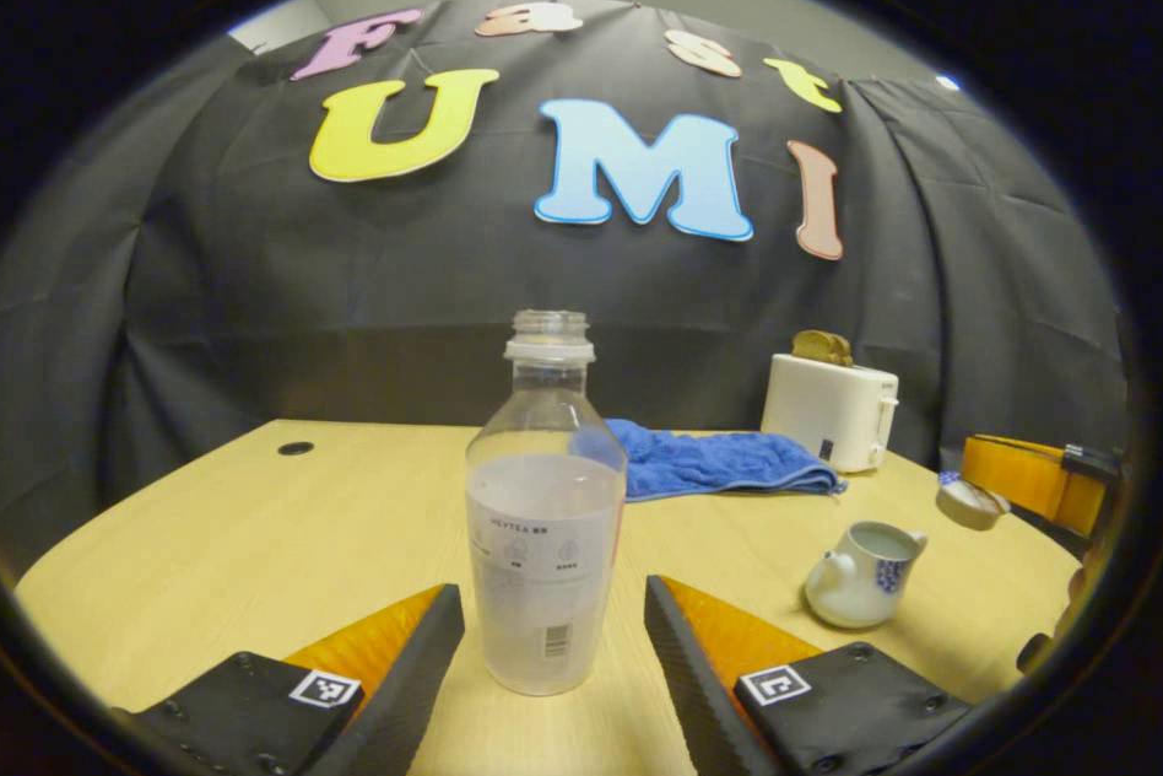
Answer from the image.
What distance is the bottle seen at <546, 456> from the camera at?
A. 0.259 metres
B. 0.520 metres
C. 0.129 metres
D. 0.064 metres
C
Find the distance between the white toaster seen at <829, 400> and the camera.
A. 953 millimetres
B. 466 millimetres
B
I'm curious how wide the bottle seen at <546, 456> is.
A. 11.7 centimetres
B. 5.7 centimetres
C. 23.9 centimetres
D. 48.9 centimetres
B
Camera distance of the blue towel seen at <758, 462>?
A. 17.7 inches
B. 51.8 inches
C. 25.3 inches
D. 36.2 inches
A
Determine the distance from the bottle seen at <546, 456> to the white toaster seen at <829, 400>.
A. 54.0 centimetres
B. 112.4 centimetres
A
